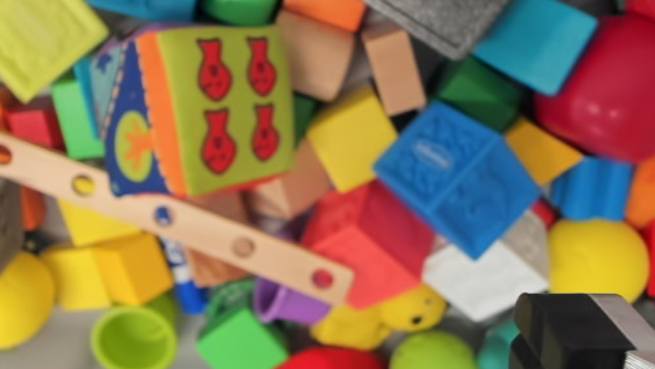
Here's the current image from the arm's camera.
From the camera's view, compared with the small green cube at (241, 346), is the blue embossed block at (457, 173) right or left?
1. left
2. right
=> 2
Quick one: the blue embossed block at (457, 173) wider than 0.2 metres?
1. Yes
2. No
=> 2
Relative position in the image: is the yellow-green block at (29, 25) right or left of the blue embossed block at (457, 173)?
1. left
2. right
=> 1
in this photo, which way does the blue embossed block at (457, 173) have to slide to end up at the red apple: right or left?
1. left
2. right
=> 2
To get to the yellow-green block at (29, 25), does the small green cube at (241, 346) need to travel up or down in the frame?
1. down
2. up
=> 2
